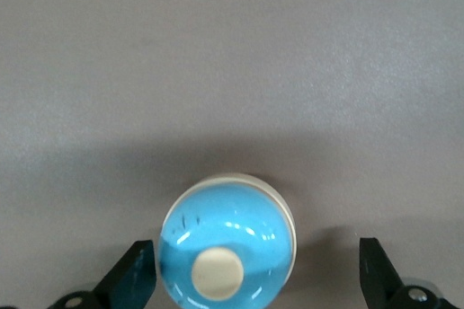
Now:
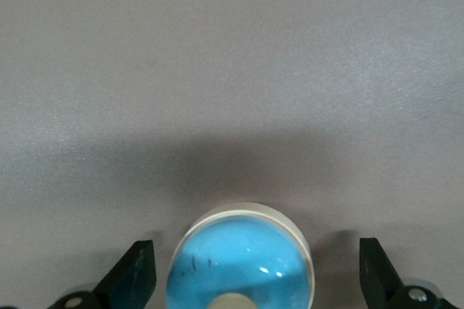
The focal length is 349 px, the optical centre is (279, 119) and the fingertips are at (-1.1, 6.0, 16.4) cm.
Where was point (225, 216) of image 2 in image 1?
[214, 182]
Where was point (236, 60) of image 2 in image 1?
[227, 40]
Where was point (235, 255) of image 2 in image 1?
[222, 216]
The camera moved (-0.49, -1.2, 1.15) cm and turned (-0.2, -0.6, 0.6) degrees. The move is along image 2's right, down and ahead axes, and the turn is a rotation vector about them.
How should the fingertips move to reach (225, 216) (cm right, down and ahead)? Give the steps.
Match in image 1: (214, 182)
Lens distortion: small
With the camera's turn undone = (214, 182) rotated by (0.2, 0.6, -0.6) degrees = (218, 181)
Parallax in y = 181 − 216 = -35 px
Pixels from centre = 181 − 119 = 62 px
Depth = (focal length × move down − pixels from centre × move ahead) / parallax = (349 × (-1.2) − 62 × 1.15) / (-35) = (-418.8 − 71.3) / (-35) = -490.1 / (-35) = 14.0 cm
Right of the camera = (x − centre x) × depth / focal length = (225 − 279) × 14.0 / 349 = -2.2 cm
Down from the camera = (y − centre y) × depth / focal length = (216 − 119) × 14.0 / 349 = 3.9 cm
From the fingertips = (right, down, depth) − fingertips = (-2.2, 3.9, 14.0) − (-1.1, 6.0, 16.4) = (-1.1, -2.1, -2.4) cm
Between the fingers? no
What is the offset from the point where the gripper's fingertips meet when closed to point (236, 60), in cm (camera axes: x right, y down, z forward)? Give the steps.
Match in image 1: (227, 40)
Lens distortion: small
With the camera's turn undone = (227, 40) rotated by (0.2, 0.6, -0.6) degrees = (230, 39)
Parallax in y = 39 − 60 = -21 px
Pixels from centre = 39 − 119 = -80 px
Depth = (focal length × move down − pixels from centre × move ahead) / parallax = (349 × (-1.2) − (-80) × 1.15) / (-21) = (-418.8 − (-92)) / (-21) = -326.8 / (-21) = 15.6 cm
Right of the camera = (x − centre x) × depth / focal length = (236 − 279) × 15.6 / 349 = -1.9 cm
Down from the camera = (y − centre y) × depth / focal length = (60 − 119) × 15.6 / 349 = -2.6 cm
From the fingertips = (right, down, depth) − fingertips = (-1.9, -2.6, 15.6) − (-1.1, 6.0, 16.4) = (-0.8, -8.6, -0.8) cm
Between the fingers? no
